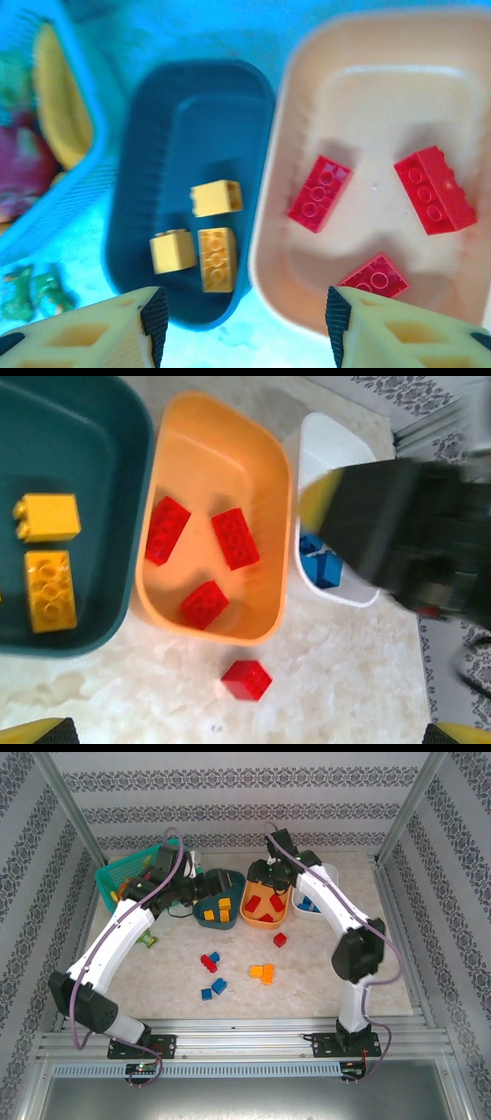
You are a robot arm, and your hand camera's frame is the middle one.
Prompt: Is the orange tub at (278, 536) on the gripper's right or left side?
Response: right

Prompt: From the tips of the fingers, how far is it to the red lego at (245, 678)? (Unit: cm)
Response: 31.3 centimeters

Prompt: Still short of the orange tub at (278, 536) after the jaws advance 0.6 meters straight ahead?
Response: no

